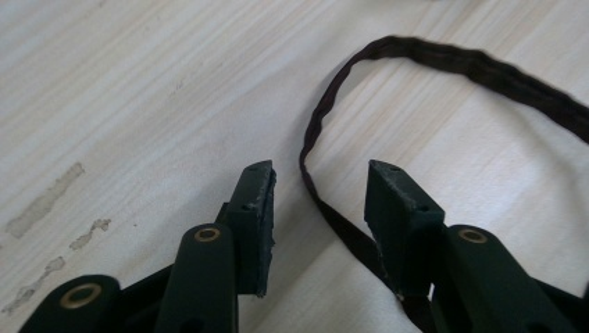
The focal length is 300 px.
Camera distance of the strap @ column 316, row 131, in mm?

roughly 130 mm

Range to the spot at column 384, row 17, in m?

roughly 0.141 m

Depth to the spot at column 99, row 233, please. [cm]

roughly 12.3 cm

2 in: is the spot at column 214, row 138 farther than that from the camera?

yes

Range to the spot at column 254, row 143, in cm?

roughly 13.0 cm

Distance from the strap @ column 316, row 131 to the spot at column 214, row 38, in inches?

roughly 2.5 in

